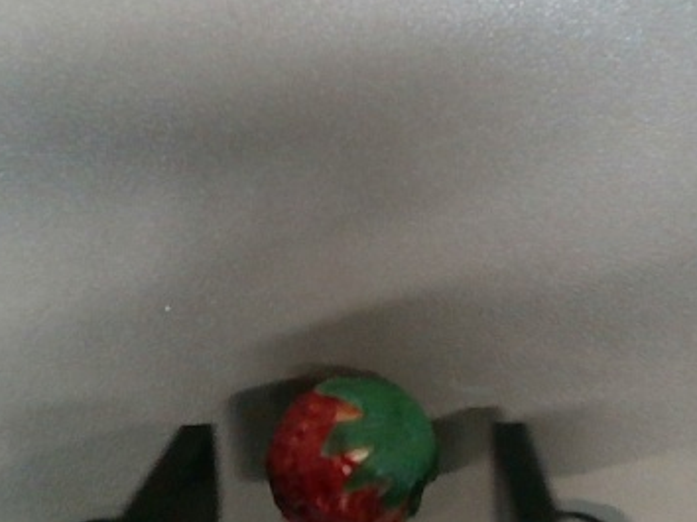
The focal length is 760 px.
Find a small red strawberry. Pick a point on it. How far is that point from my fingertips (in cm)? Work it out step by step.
Where the fingertips would meet: at (354, 461), depth ≈ 16.4 cm
Small red strawberry: at (353, 456), depth ≈ 14.0 cm
Forward = object depth - fingertip depth = 14.0 - 16.4 = -2.4 cm
Right of the fingertips ≈ 0.1 cm
Down from the fingertips ≈ -1.0 cm
Straight-line distance = √(forward² + right² + down²) = √((-2.4)² + 0.1² + (-1.0)²) = 2.6 cm
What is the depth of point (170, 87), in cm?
14.3
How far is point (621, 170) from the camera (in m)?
0.15
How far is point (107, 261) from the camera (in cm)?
15.0
